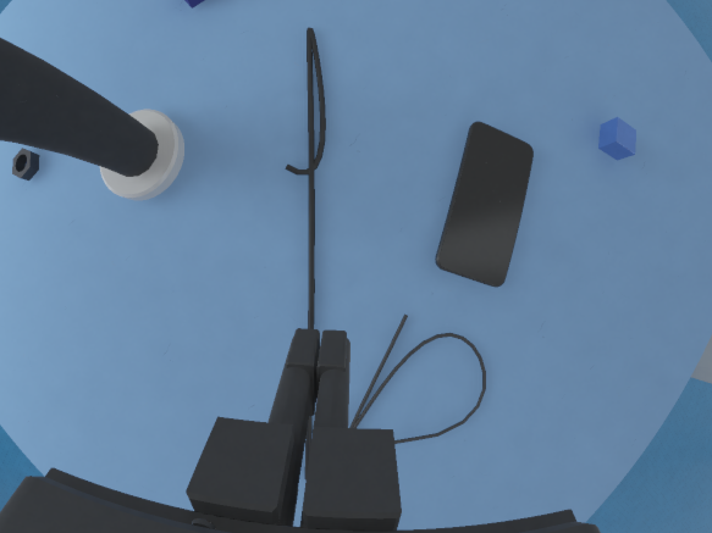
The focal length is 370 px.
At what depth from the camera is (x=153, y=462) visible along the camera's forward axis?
1.039 feet

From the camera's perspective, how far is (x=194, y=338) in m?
0.322

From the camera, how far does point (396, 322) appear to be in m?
0.341

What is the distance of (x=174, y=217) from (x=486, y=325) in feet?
1.056

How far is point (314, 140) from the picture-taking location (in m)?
0.332

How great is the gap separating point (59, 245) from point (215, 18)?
0.976 ft

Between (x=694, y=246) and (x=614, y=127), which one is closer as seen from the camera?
(x=614, y=127)

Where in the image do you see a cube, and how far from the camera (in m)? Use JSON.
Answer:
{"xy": [617, 139], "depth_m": 0.330}

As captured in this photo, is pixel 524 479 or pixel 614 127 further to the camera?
pixel 524 479

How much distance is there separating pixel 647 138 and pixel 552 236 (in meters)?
0.238

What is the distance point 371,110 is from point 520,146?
158mm

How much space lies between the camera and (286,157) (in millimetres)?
329

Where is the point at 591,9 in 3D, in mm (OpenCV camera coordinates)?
(342, -376, 367)

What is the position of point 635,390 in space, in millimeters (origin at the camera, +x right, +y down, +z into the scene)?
(374, 163, 374)

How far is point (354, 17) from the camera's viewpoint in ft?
1.097

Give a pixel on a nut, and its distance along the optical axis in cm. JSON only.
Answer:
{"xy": [21, 162], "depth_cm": 29.0}

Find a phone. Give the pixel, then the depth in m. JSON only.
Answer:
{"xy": [485, 206], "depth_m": 0.340}

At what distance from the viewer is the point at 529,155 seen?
0.345 meters

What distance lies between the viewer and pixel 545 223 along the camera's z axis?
35.6 centimetres
